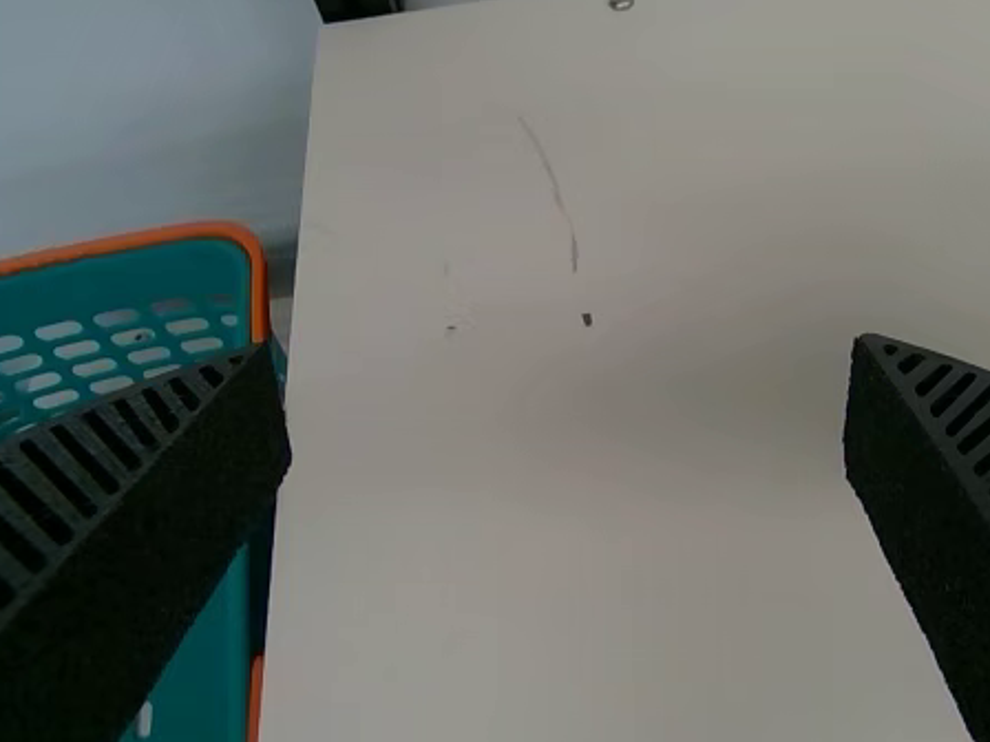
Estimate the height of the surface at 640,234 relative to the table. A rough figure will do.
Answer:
0.00 m
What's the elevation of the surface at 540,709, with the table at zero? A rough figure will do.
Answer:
0.00 m
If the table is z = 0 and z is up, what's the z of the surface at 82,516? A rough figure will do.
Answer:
0.23 m
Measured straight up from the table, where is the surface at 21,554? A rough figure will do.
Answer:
0.23 m
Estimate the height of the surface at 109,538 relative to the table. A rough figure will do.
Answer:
0.23 m
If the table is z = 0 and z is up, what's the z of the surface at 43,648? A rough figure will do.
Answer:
0.23 m
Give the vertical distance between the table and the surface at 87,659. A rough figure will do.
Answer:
0.23 m
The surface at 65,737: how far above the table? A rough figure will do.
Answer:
0.22 m
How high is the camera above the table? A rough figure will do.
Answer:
0.31 m
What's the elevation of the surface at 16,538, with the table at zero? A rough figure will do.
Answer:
0.23 m
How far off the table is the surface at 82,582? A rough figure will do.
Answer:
0.23 m
